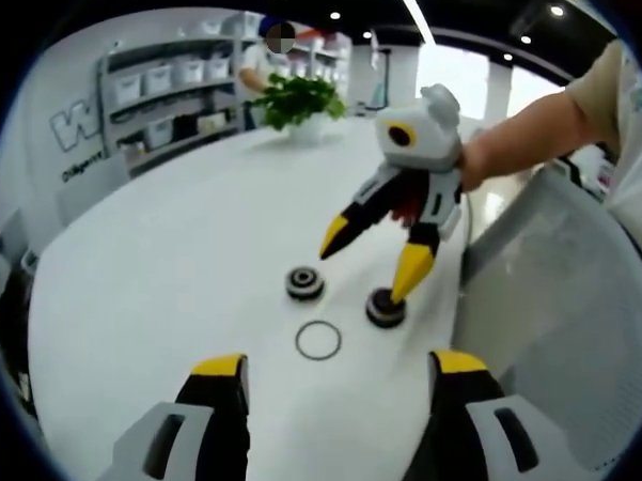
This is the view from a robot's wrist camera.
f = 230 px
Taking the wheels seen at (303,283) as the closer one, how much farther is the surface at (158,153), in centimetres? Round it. 130
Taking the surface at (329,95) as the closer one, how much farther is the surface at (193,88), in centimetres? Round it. 81
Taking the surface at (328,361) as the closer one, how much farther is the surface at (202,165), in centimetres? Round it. 53
